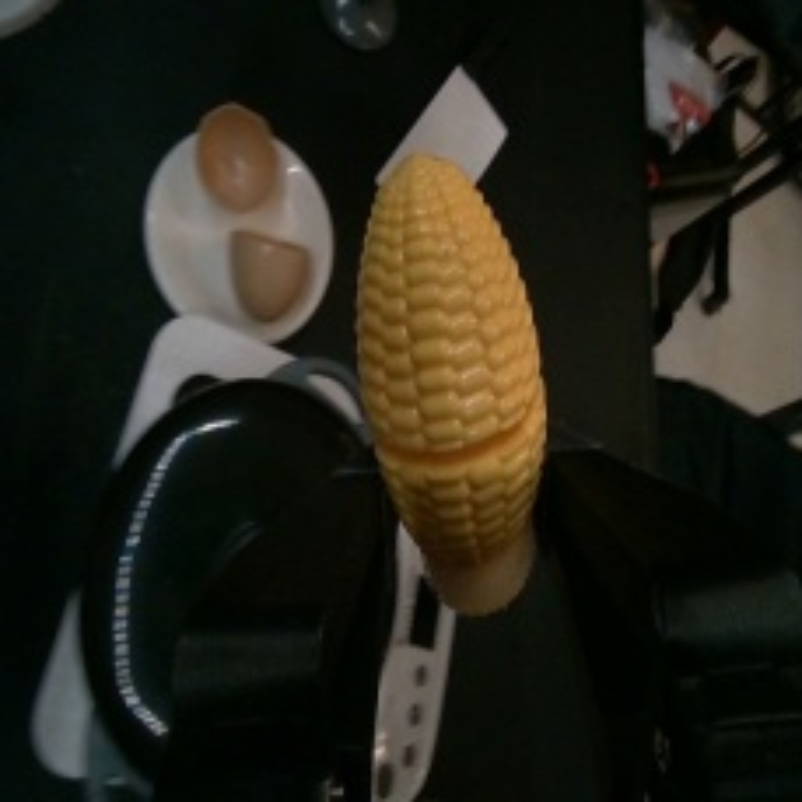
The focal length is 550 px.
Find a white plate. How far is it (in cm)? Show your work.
Pixel: (183, 232)
Edges: (146, 231), (331, 246)
Apparent size = √((331 - 146)² + (246 - 231)²) = 186 px
True size ≈ 10.1 cm
Distance = focal length × true size / apparent size = 550 × 10.1 / 186 = 29.9 cm
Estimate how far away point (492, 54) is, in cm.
43.3
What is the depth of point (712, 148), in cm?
81.7
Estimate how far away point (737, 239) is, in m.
1.714
